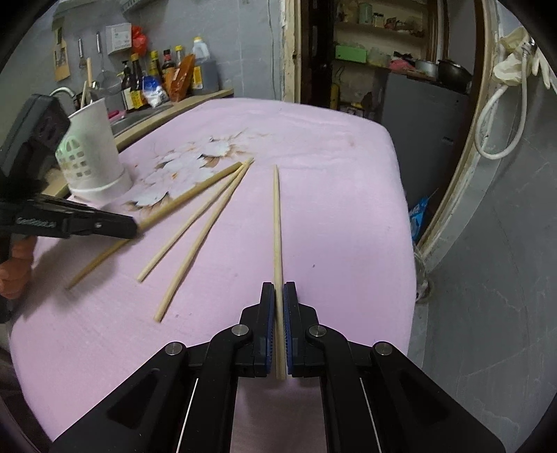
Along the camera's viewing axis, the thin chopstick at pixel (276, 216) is 0.174m out.
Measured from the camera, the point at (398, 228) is 0.160m away.
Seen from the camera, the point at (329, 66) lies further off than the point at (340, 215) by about 0.927m.
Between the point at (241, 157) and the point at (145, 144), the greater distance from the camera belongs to the point at (145, 144).
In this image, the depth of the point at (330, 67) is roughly 1.109m.
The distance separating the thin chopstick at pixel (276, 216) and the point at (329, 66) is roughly 1.500m.
